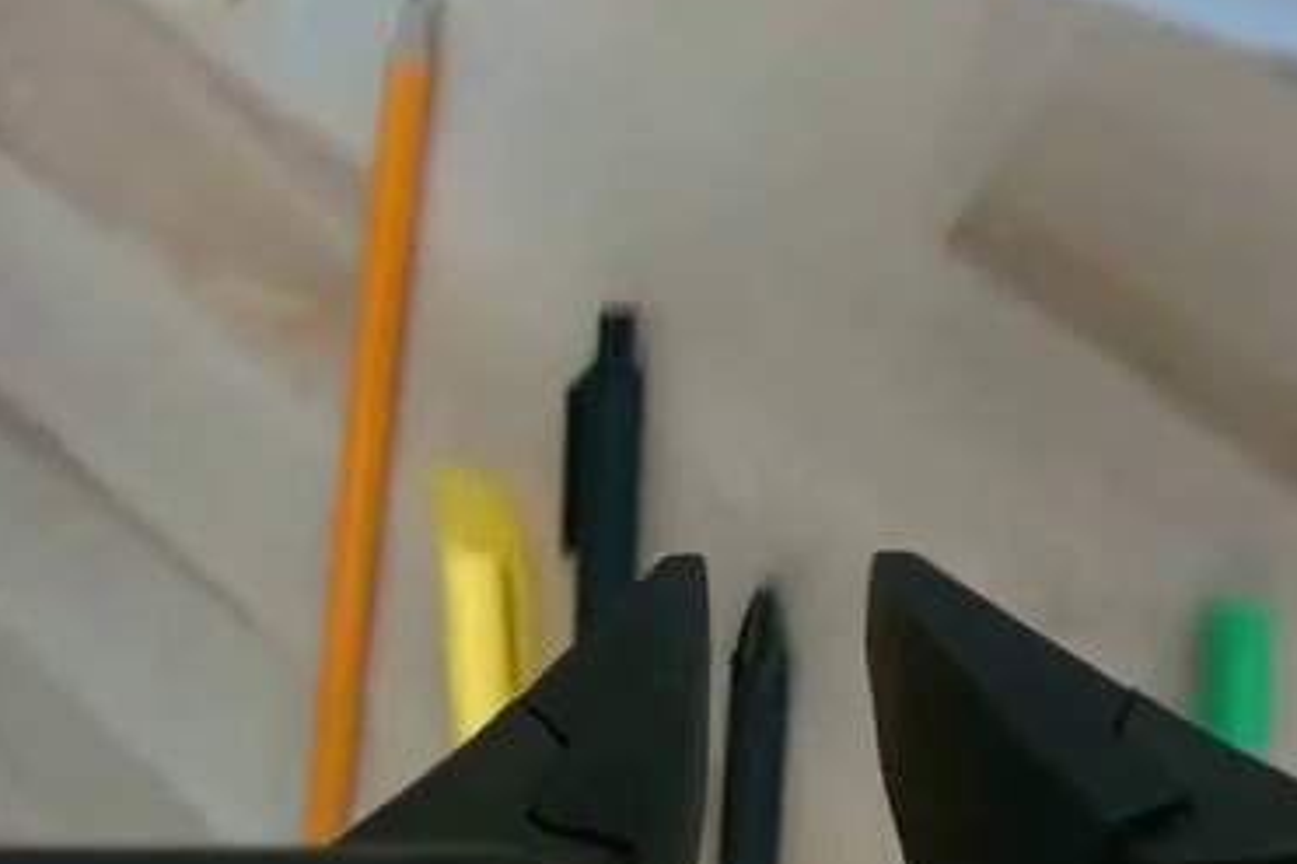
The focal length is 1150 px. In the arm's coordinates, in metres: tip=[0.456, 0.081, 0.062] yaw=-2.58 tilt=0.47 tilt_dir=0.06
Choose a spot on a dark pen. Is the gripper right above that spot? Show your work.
Dark pen: pixel (746, 813)
Going straight down, the gripper lands at: (953, 489)
Gap right in the picture ≈ -0.029 m
Gap up in the picture ≈ -0.053 m
Picture right, in the arm's axes = (cos(yaw), sin(yaw)) = (cos(-2.58), sin(-2.58)) = (-0.846, -0.533)
Picture up, in the arm's axes = (-sin(yaw), cos(yaw)) = (0.533, -0.846)
Move = gap right × picture right + gap up × picture up = -0.029 × (-0.846, -0.533) + (-0.053) × (0.533, -0.846) = (-0.004, 0.060) m
Target = tip + move = (0.456, 0.081) + (-0.004, 0.060) = (0.452, 0.141) m
Length of the move = √((-0.004)² + 0.060²) = 0.060 m
Lined up (within 0.02 m)? 0.060 ≥ 0.02, so no
